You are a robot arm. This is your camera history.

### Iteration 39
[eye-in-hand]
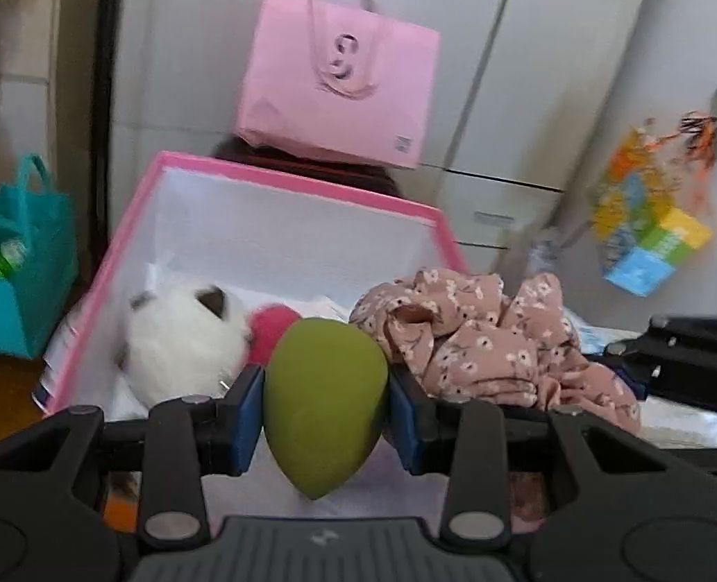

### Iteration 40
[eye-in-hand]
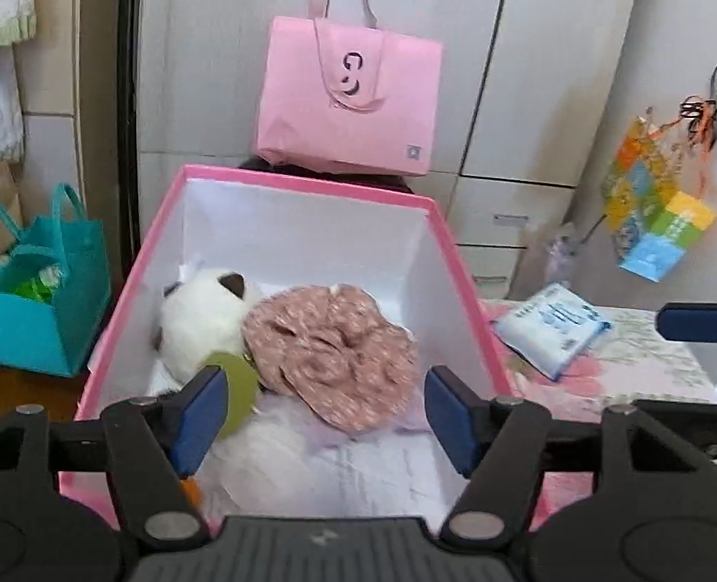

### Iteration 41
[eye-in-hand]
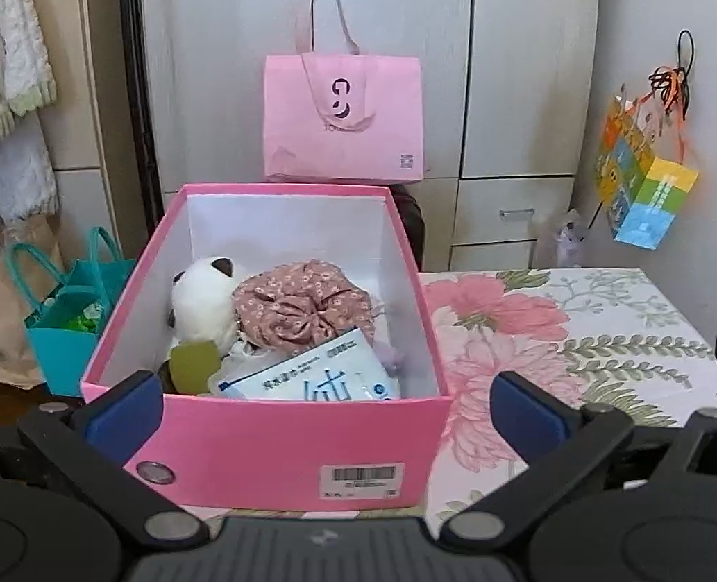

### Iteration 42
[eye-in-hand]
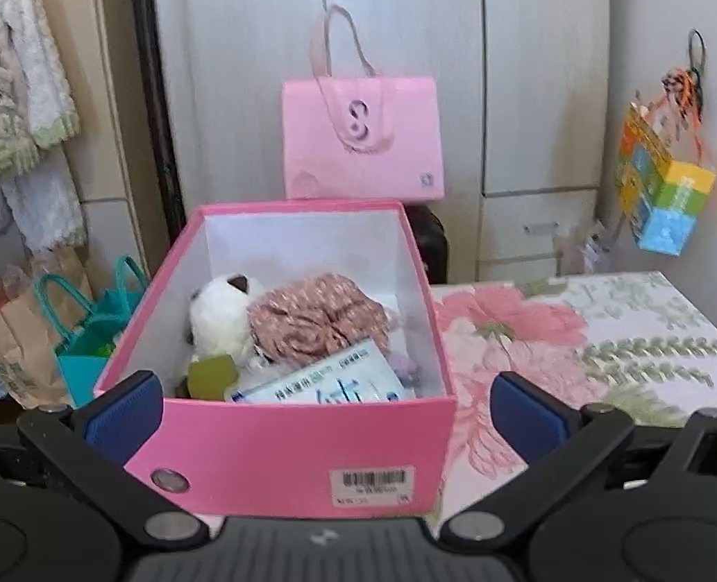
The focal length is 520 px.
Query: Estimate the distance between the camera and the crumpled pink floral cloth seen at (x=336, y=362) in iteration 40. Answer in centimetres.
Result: 30.7
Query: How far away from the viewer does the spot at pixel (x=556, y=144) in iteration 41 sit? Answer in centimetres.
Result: 121.1
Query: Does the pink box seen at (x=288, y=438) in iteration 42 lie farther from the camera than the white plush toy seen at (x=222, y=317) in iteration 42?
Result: No
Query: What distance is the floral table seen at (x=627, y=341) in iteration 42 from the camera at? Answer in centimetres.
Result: 47.2
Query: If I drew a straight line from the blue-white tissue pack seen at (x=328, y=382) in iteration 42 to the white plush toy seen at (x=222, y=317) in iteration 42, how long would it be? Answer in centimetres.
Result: 11.4
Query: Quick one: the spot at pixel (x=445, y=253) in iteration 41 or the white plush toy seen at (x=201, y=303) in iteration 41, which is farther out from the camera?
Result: spot at pixel (x=445, y=253) in iteration 41
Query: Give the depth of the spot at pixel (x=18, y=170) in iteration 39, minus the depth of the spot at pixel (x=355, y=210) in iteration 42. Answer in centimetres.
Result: 46.6
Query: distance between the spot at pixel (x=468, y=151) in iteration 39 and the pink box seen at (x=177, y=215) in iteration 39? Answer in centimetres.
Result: 85.5
